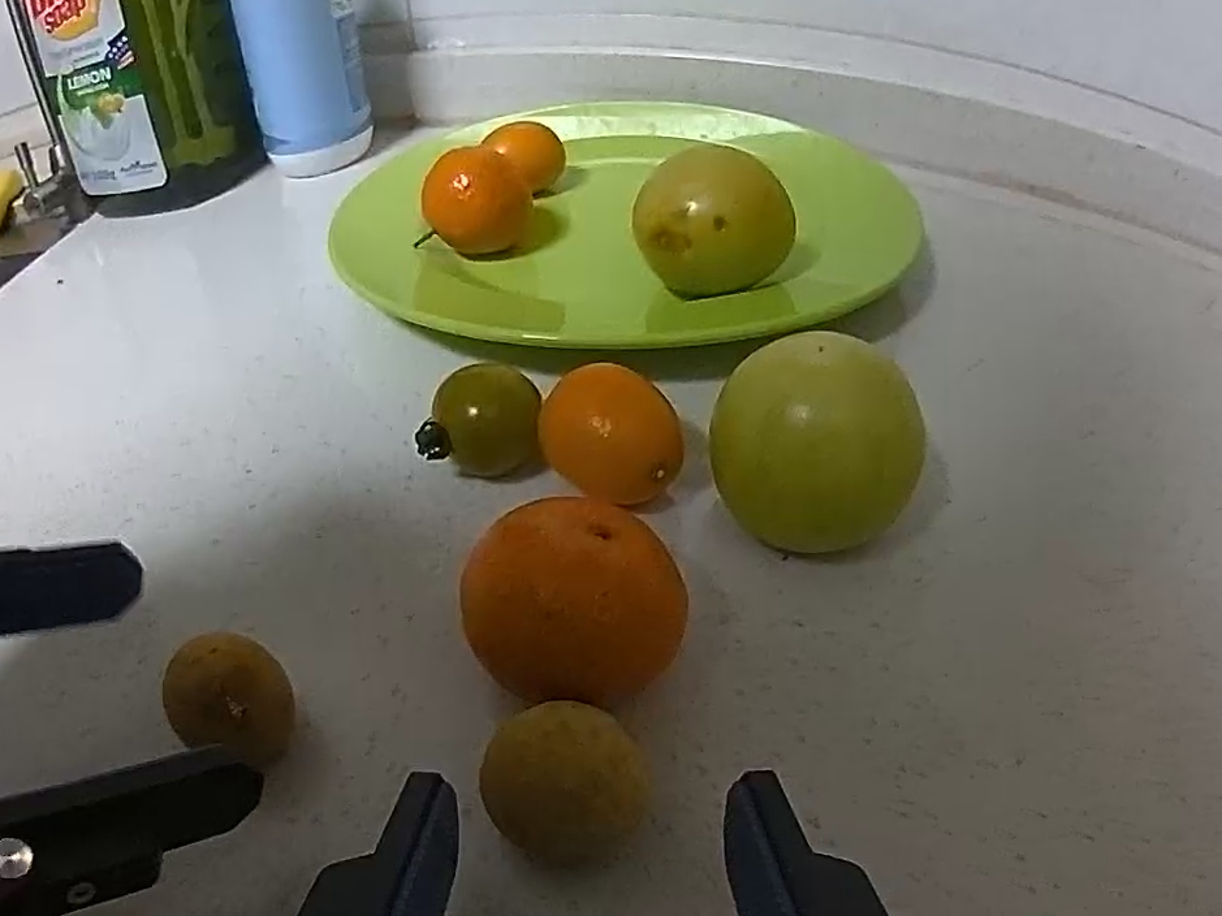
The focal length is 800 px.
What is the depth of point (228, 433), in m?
0.23
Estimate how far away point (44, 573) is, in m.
0.14
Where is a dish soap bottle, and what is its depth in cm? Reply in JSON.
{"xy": [138, 21], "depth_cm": 27.4}
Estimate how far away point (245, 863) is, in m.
0.14
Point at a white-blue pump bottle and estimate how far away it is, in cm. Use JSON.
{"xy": [297, 34], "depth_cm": 30.0}
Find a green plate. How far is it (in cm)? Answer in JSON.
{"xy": [854, 294], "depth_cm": 22.0}
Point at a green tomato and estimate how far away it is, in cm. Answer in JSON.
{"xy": [486, 418], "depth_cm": 19.0}
